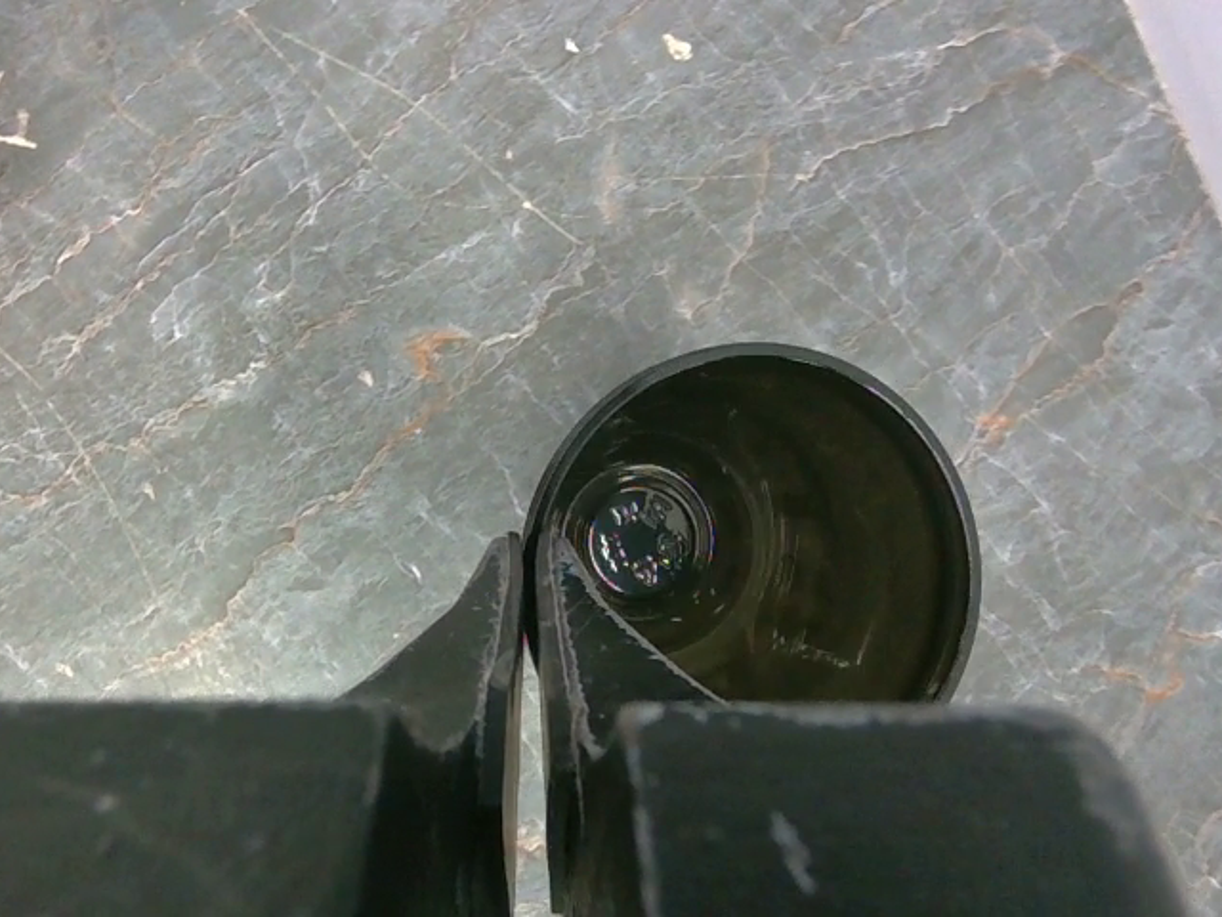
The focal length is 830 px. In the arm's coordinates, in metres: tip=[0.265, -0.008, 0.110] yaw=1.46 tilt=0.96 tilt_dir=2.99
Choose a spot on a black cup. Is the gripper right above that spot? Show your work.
Black cup: at (755, 505)
Spot straight below the gripper: (515, 540)
Gap right in the image: about 0.058 m
Gap up in the image: about 0.010 m
Image right, in the arm's axes = (cos(yaw), sin(yaw)) = (cos(1.46), sin(1.46)) = (0.111, 0.994)
Image up, in the arm's axes = (-sin(yaw), cos(yaw)) = (-0.994, 0.111)
Move = gap right * image right + gap up * image up = 0.058 * (0.111, 0.994) + 0.010 * (-0.994, 0.111) = (-0.004, 0.059) m
Goal = tip + move = (0.265, -0.008) + (-0.004, 0.059) = (0.261, 0.051) m
Distance to move = sqrt((-0.004)^2 + 0.059^2) = 0.059 m
Lined up (within 0.02 m)? 0.059 >= 0.02, so no
